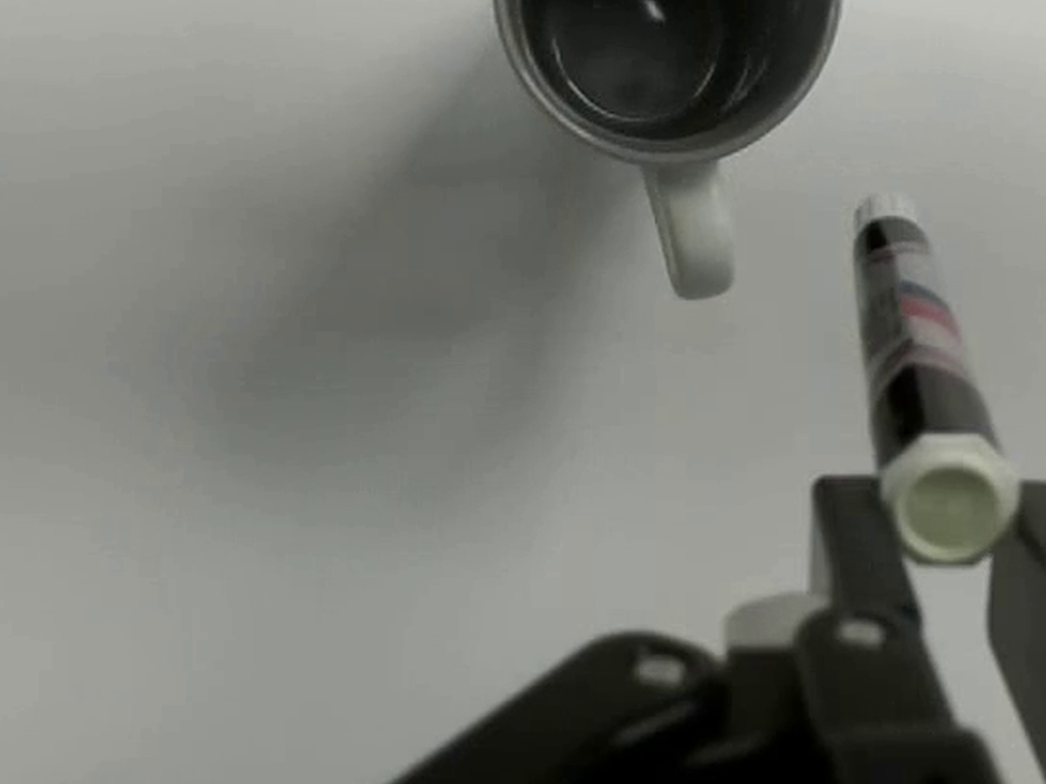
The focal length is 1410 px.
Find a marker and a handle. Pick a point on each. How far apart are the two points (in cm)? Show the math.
Marker: pixel (946, 472), depth ≈ 16.1 cm
Handle: pixel (690, 212), depth ≈ 37.3 cm
Difference in the image plane ≈ 6.7 cm
Depth difference = 37.3 - 16.1 = 21.2 cm
Straight-line distance = sqrt(difference in the image plane^2 + depth difference^2) = sqrt(6.7^2 + 21.2^2) = 22.2 cm
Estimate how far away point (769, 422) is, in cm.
49.1
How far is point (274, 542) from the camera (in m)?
0.480
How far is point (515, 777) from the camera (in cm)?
10.6
